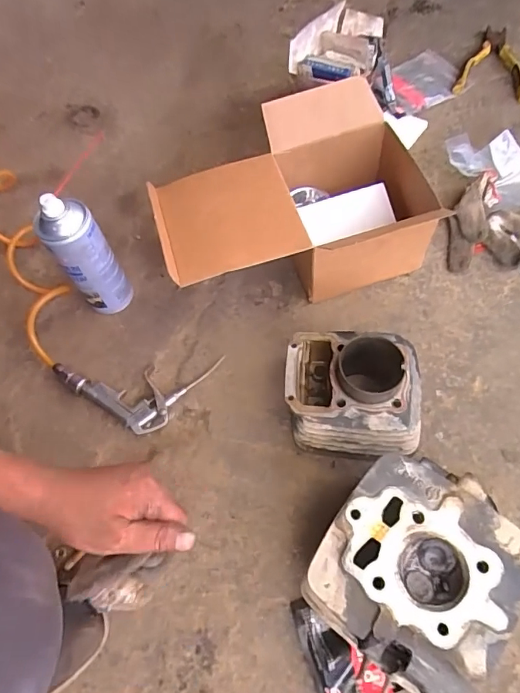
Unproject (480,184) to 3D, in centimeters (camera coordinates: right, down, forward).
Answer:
(31.2, -22.9, 65.7)

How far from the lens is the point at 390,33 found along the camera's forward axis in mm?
908

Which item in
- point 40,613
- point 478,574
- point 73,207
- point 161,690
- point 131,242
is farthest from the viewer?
point 131,242

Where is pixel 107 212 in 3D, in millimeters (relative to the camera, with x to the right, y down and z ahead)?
(-241, -212, 732)

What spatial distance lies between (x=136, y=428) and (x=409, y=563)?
1.083 ft

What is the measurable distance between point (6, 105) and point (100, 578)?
881mm

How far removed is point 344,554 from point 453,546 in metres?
0.094

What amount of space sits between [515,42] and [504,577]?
96.6 centimetres

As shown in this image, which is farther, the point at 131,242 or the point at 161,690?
the point at 131,242

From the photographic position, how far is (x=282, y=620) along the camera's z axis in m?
0.458

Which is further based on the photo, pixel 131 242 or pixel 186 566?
pixel 131 242

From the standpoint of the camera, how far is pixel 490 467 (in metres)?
0.514

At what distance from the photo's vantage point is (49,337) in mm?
629

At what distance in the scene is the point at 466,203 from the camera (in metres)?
0.653

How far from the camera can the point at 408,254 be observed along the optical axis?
575mm

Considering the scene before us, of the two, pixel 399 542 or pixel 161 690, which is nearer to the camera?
pixel 399 542

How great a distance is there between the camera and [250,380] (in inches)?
22.91

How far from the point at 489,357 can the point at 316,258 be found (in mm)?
245

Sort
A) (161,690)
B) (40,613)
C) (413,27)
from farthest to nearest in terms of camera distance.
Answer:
(413,27) > (161,690) > (40,613)

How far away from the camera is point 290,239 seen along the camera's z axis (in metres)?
0.518

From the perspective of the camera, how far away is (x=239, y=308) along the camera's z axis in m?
0.630

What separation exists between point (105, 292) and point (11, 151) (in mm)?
416

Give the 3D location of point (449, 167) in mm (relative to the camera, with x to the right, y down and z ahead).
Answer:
(298, -282, 731)
